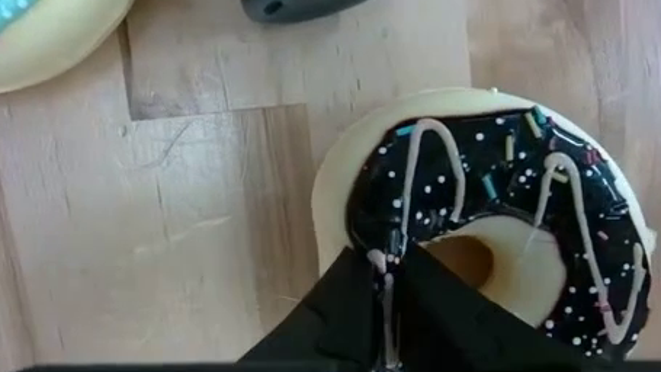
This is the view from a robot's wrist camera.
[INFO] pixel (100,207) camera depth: 119 mm
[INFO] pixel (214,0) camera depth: 117 mm
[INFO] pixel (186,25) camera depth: 117 mm
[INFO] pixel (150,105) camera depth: 118 mm
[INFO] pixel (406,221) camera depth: 93 mm
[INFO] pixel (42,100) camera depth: 116 mm
